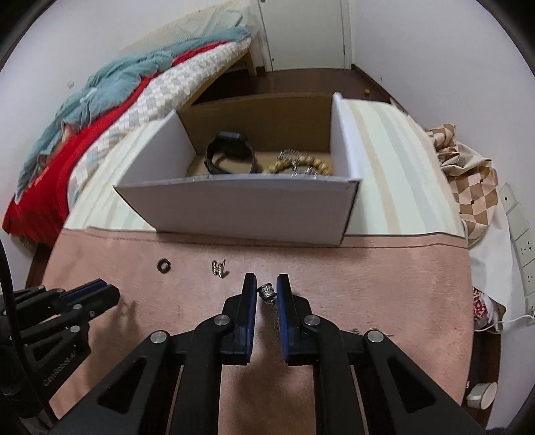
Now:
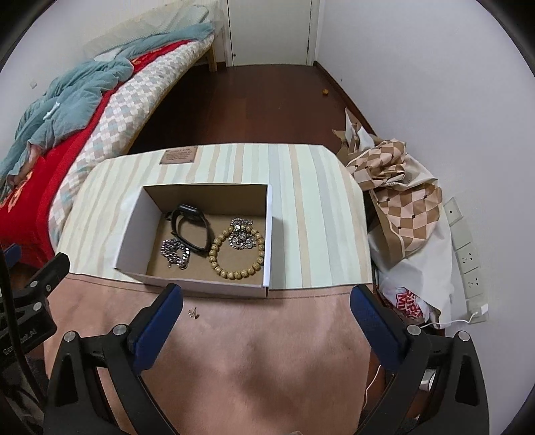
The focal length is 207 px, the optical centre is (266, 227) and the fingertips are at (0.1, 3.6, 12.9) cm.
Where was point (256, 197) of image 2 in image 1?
[317, 122]
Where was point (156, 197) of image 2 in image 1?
[189, 126]
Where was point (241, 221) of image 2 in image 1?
[298, 153]
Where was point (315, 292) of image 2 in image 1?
[406, 240]
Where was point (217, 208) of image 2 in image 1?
[265, 142]
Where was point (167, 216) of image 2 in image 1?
[201, 155]
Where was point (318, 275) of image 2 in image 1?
[406, 220]
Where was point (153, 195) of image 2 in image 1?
[185, 122]
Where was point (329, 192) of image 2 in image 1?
[398, 135]
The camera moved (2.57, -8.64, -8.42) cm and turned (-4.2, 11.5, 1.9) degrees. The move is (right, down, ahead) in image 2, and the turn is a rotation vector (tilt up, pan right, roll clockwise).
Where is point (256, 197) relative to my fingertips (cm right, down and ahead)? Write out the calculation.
Match in image 1: (317, 122)
Lens distortion: too large to triangulate
Estimated depth ≈ 26.3 cm
Right of the camera = (x - centre x) · depth / focal length = (256 - 266) · 26.3 / 207 = -1.3 cm
Down from the camera = (y - centre y) · depth / focal length = (197 - 227) · 26.3 / 207 = -3.8 cm
From the fingertips = (right, down, depth) - fingertips = (-1.3, -3.8, 26.3) - (0.1, 3.6, 12.9) = (-1.4, -7.4, 13.4) cm
Between the fingers? no
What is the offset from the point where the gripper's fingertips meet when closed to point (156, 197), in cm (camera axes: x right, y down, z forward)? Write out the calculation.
Match in image 1: (189, 126)
Lens distortion: too large to triangulate
Estimated depth ≈ 26.6 cm
Right of the camera ≈ -15.8 cm
Down from the camera ≈ -4.3 cm
From the fingertips = (right, down, depth) - fingertips = (-15.8, -4.3, 26.6) - (0.1, 3.6, 12.9) = (-15.9, -7.9, 13.7) cm
Between the fingers? no
